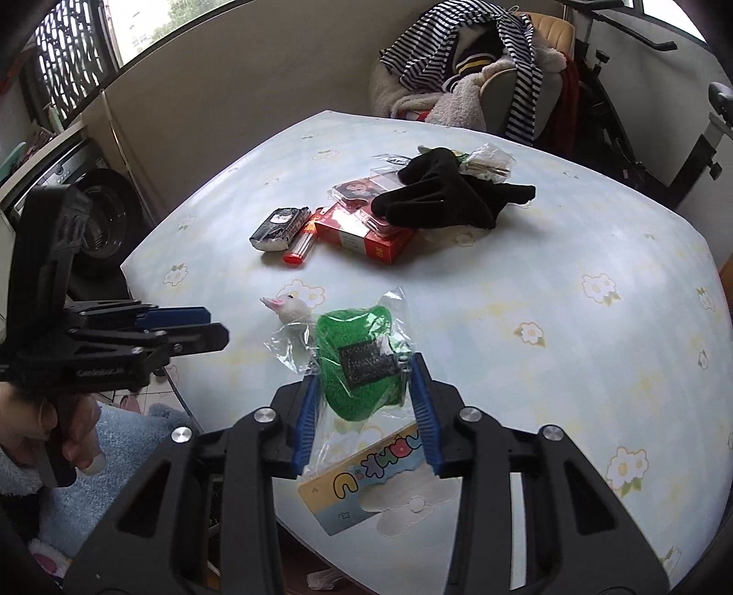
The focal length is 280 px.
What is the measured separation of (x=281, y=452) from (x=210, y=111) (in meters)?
1.248

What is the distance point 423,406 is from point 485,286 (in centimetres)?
16.0

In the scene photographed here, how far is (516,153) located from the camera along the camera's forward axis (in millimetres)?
360

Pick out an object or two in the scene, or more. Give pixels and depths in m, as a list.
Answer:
- green packet (362, 362): 0.104 m

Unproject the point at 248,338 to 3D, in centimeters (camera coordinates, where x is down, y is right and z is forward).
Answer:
(3.9, -10.2, 22.6)

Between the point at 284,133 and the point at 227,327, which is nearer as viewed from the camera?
the point at 227,327

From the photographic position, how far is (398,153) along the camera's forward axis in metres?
0.392

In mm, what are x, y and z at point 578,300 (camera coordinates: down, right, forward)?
(6, 180, 191)

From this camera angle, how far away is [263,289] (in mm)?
258

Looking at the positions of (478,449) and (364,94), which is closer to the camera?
(478,449)

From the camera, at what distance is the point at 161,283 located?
0.302 meters

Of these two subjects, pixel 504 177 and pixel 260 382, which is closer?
pixel 260 382

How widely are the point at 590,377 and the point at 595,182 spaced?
1.060ft

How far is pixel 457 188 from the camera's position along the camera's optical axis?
0.734 feet

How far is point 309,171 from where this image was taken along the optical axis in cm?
39.6

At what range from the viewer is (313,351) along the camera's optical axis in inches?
4.26

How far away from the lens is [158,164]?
919 millimetres

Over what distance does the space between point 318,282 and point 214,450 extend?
0.196m
